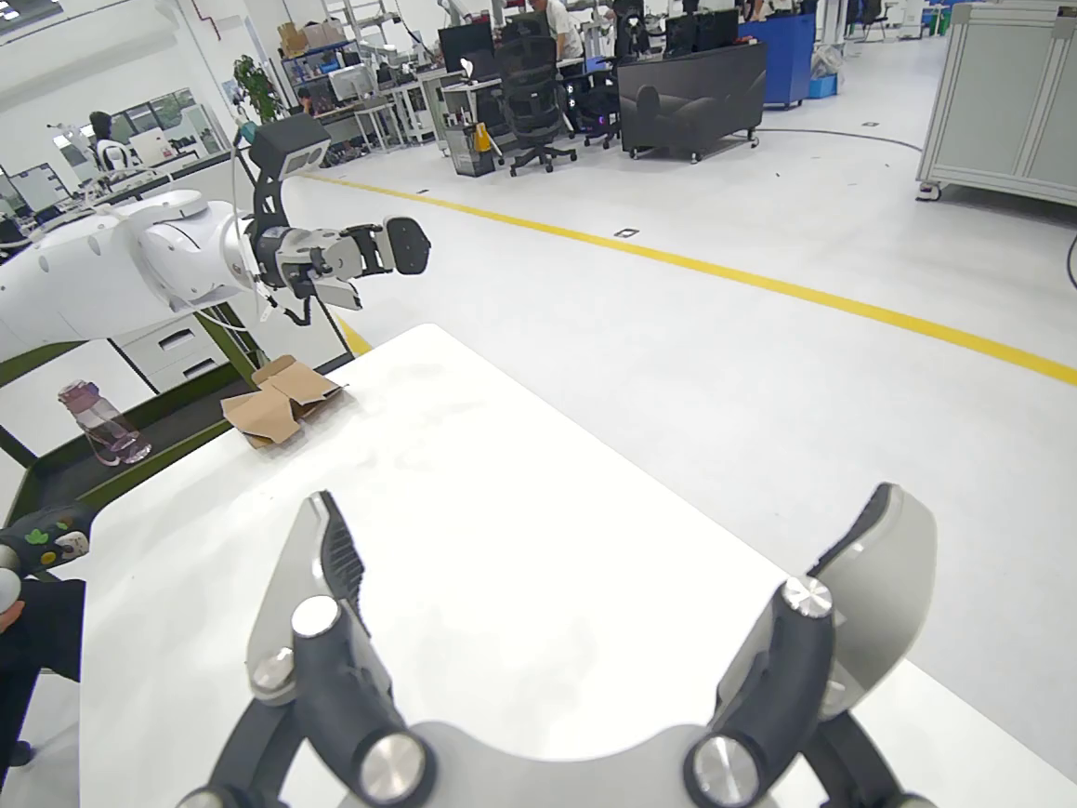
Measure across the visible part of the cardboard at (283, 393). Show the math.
Actual size: about 13.6 cm
Endpoints: (242, 433), (310, 368)
Size in the image = sqrt((310 - 242)^2 + (433 - 368)^2) = 94 px
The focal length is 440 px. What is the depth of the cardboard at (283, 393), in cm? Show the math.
Distance from the camera = focal length * actual size / size in the image = 440 * 13.6 / 94 = 63.7 cm
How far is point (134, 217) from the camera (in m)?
0.403
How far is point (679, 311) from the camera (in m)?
1.760
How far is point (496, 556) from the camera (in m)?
0.434
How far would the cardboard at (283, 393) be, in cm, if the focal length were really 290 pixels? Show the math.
Distance from the camera = focal length * actual size / size in the image = 290 * 13.6 / 94 = 42.0 cm
